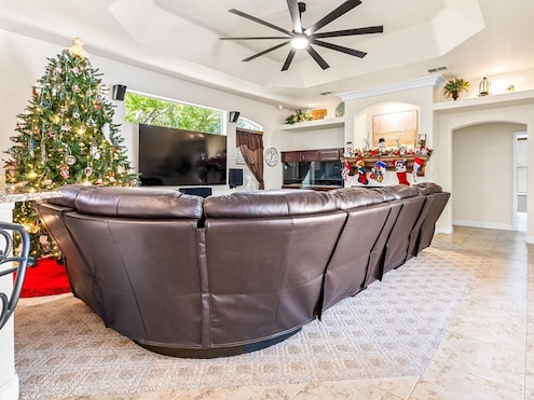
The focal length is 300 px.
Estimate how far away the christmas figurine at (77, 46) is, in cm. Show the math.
Edge pixels: (78, 37), (78, 56)
Physical size ≈ 24.6 cm
Apparent size = 56 − 37 = 19 px
Depth = focal length × physical size ÷ apparent size = 300 × 24.6 ÷ 19 = 388.4 cm
